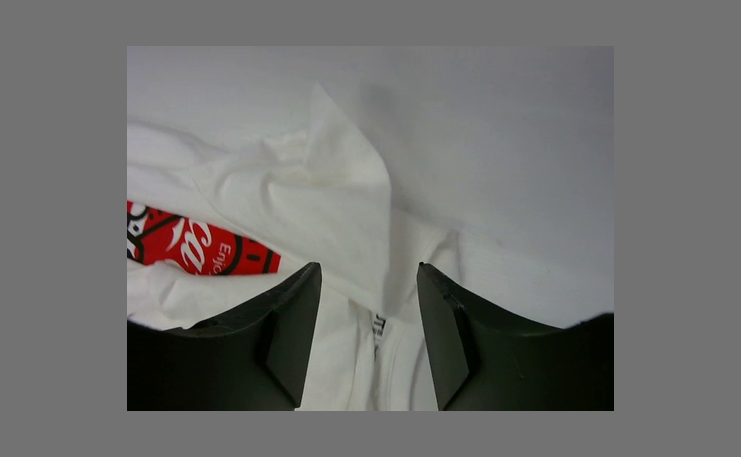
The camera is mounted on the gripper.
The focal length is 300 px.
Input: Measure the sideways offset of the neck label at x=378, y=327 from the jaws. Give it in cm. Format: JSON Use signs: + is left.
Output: {"left_cm": -1.0}
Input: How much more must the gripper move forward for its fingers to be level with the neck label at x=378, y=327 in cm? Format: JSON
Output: {"value_cm": 3.0}
